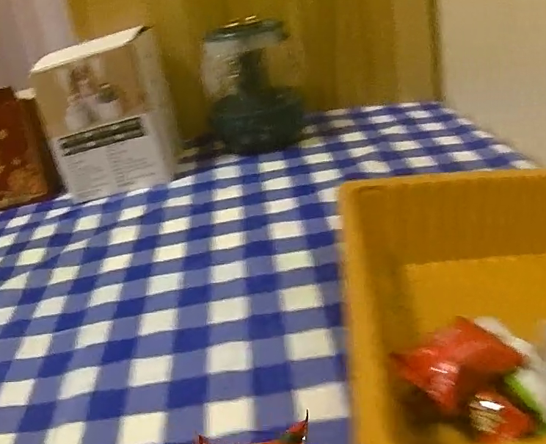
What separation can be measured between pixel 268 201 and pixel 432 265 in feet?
0.69

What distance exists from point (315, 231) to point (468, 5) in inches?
15.94

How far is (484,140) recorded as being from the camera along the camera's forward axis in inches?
25.58

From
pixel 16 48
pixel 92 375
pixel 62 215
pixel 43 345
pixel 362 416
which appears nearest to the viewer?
pixel 362 416

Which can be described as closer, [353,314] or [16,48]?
[353,314]

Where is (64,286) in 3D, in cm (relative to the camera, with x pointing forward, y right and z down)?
(49.3, -19.7, 5.6)

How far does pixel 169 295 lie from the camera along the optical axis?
444mm

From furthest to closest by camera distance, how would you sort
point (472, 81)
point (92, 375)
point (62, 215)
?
point (472, 81)
point (62, 215)
point (92, 375)

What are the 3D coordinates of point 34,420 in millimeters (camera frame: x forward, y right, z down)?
(331, -163, 130)

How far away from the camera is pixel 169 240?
534 mm

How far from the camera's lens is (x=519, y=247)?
412 mm

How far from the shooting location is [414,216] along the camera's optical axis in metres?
0.42

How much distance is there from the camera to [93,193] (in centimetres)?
67.2

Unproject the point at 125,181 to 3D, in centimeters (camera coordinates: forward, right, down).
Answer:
(66.6, -18.1, -5.3)

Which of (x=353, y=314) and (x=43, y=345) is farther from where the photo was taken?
(x=43, y=345)

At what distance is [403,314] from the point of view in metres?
0.37

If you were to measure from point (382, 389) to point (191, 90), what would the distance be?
2.045ft

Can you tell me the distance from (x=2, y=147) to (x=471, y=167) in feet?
1.89

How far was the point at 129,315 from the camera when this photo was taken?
16.76 inches

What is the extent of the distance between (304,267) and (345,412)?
16.7cm

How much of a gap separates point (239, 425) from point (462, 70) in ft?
2.00

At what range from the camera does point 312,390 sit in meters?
0.32

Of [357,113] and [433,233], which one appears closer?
[433,233]
